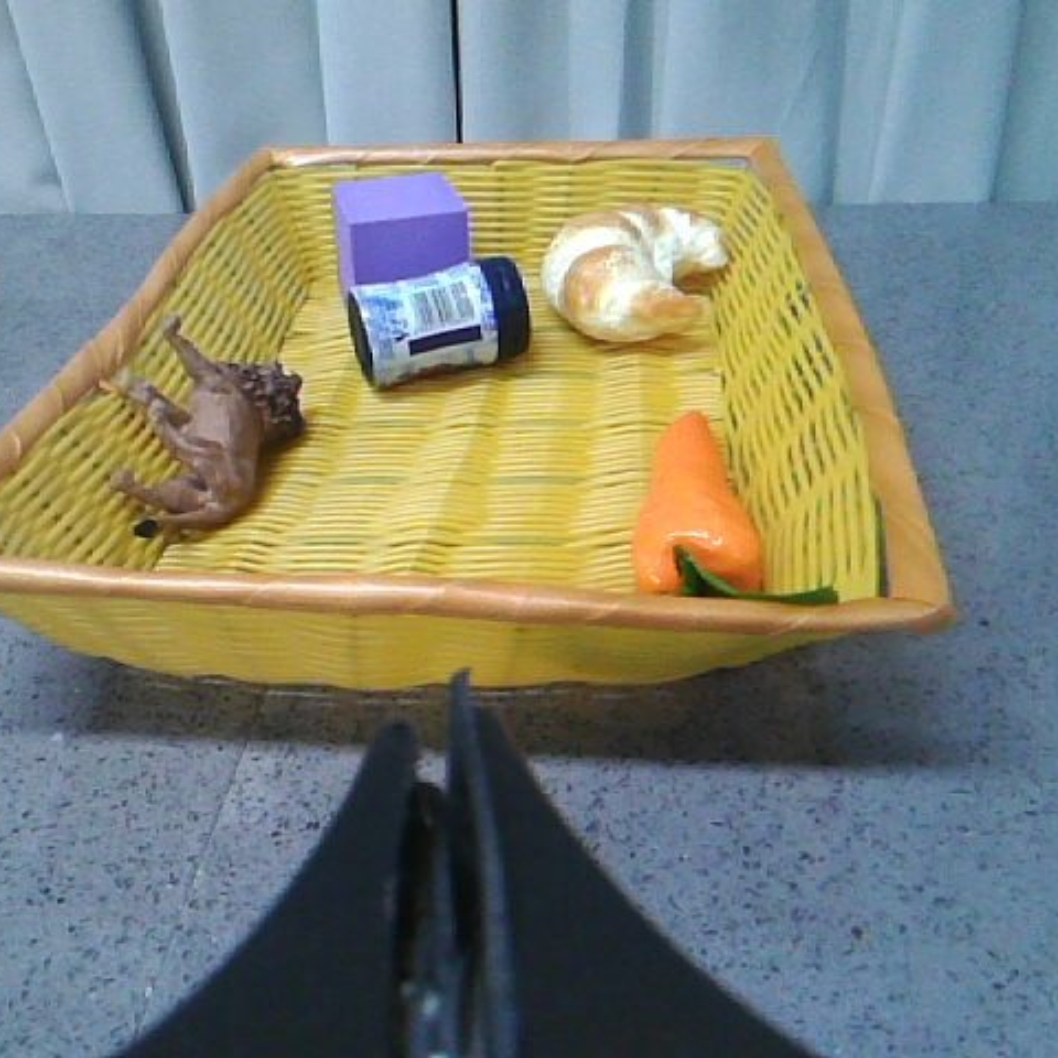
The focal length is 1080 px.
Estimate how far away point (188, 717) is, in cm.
35.4
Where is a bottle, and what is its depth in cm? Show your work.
Position in the image: (455, 318)
Opposite edges: (353, 340), (525, 301)
Size in the image = √((525 − 353)² + (340 − 301)²) = 176 px
Actual size ≈ 8.0 cm
Depth = focal length × actual size / size in the image = 1080 × 8.0 / 176 = 49.1 cm
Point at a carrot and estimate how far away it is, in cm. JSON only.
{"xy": [695, 512], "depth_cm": 34.4}
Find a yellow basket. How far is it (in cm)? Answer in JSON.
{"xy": [439, 530], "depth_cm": 41.1}
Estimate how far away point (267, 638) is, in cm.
31.3
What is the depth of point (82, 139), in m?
0.739
